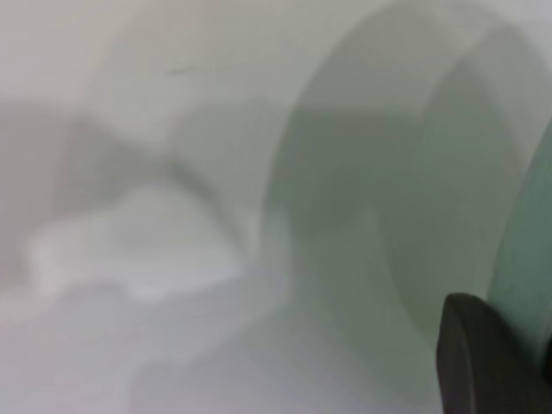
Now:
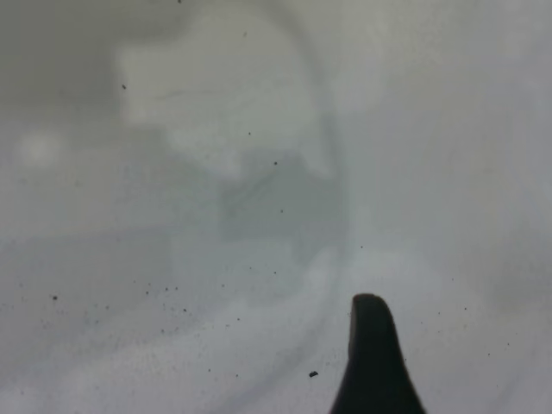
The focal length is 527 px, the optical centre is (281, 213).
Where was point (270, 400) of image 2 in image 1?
out of view
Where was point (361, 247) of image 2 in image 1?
out of view
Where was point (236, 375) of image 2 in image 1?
out of view
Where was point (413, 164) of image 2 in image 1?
out of view
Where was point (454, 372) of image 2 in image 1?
out of view
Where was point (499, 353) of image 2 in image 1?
out of view
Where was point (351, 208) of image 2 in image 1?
out of view
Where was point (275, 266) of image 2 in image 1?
out of view
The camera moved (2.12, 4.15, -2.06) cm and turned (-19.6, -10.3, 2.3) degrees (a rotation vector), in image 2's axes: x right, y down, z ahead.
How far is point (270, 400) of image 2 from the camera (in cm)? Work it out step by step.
In image 1: out of view, so can't triangulate
Depth by eye ≈ 21.4 cm
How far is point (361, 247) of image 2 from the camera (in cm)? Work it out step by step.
In image 1: out of view, so can't triangulate
Depth by eye ≈ 21.1 cm
